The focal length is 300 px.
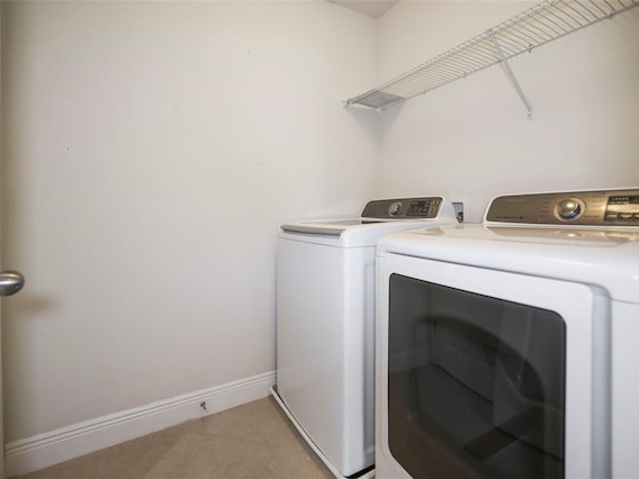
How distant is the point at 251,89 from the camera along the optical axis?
166cm

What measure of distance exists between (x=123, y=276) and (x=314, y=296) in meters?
0.90

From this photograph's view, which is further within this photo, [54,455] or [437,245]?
[54,455]

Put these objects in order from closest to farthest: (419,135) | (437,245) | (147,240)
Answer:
(437,245) → (147,240) → (419,135)

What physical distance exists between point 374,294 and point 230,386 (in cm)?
106

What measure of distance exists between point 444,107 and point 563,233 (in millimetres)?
1105

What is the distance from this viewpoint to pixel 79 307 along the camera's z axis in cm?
132

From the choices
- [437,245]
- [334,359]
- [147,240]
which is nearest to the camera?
[437,245]

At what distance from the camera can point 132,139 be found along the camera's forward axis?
4.56ft

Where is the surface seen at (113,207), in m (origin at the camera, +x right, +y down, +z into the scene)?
(-0.92, -0.14, 1.37)

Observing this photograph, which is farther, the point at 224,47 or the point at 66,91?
the point at 224,47

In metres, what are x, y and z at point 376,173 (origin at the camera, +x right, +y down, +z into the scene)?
(0.41, -0.47, 2.13)

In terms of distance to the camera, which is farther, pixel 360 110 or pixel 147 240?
pixel 360 110

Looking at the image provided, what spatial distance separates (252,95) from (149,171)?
681mm

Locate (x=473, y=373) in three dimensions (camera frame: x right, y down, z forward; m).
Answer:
(0.39, 0.34, 0.75)

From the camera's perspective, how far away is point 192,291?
5.09 feet

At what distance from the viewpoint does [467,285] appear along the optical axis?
2.25 ft

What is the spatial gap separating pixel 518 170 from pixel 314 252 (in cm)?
98

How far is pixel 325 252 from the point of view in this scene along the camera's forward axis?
117 centimetres

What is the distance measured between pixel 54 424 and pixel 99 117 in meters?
1.31

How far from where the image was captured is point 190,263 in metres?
1.54

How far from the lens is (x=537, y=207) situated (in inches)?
42.9

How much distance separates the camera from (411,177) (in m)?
1.85
